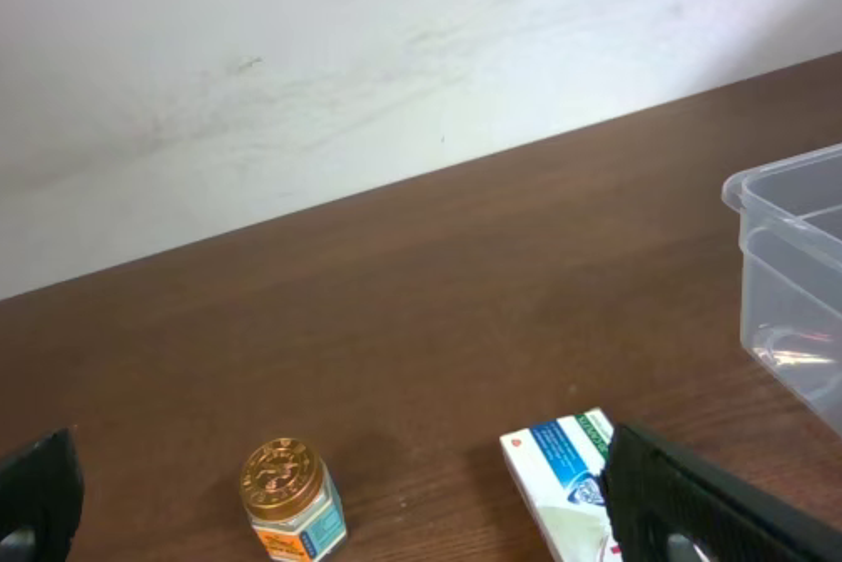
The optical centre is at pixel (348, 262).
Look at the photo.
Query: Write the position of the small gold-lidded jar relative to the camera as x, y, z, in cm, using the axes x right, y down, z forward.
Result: (-2.4, 10.4, 23.5)
